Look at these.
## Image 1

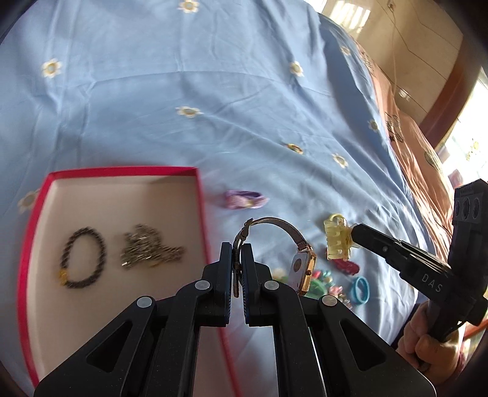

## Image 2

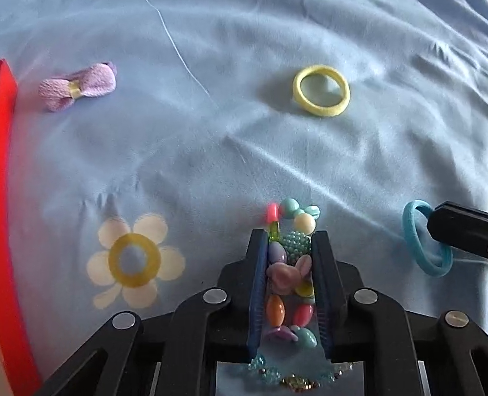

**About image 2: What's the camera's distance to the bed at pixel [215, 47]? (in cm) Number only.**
17.9

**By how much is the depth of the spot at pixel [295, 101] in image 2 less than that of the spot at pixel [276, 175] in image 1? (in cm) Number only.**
9.9

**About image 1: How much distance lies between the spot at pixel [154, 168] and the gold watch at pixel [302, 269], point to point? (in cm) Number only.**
18.7

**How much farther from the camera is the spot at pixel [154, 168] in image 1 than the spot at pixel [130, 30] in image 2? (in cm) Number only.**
3.2

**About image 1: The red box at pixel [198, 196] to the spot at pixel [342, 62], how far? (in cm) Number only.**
66.7

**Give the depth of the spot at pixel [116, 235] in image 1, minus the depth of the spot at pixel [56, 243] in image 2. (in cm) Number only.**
4.2

